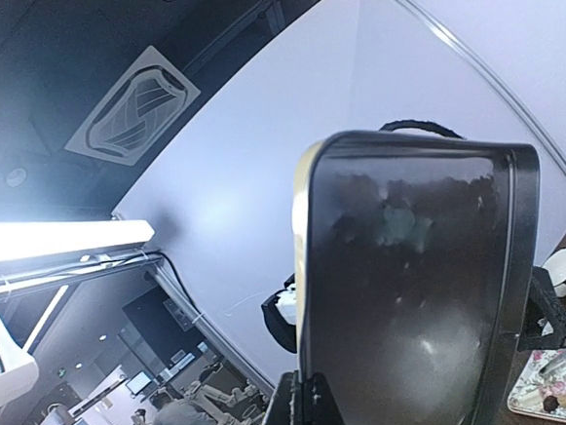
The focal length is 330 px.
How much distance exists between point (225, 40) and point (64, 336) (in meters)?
4.04

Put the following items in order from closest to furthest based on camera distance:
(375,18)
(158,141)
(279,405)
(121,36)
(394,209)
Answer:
(279,405) < (394,209) < (375,18) < (121,36) < (158,141)

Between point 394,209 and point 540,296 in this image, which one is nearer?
point 394,209

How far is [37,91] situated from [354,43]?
83.23 inches

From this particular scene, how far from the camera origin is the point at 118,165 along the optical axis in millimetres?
2834

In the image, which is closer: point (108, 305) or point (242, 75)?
point (242, 75)

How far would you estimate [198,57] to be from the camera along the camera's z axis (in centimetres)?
284.5

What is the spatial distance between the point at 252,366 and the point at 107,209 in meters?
2.93

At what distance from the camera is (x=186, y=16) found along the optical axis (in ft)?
7.73

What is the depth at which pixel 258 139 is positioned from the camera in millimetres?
831

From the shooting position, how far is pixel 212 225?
0.84 metres

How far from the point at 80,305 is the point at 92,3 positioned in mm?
3647

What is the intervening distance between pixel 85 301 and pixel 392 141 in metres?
4.69

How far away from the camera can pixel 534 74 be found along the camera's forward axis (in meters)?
0.59

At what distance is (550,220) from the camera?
2.319 feet

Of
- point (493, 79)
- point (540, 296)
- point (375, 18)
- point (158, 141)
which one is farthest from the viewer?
point (158, 141)

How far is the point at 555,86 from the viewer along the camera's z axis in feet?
1.80

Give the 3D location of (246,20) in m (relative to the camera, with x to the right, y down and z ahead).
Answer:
(-0.374, -1.887, 2.885)

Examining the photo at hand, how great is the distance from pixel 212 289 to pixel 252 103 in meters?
0.49

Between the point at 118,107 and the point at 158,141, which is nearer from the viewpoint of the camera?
the point at 118,107

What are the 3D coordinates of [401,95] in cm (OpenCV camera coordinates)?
(30.7, -30.5, 78.3)

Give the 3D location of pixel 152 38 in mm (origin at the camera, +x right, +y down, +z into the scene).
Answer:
(-1057, -1379, 2255)

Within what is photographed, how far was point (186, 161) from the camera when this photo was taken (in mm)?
860
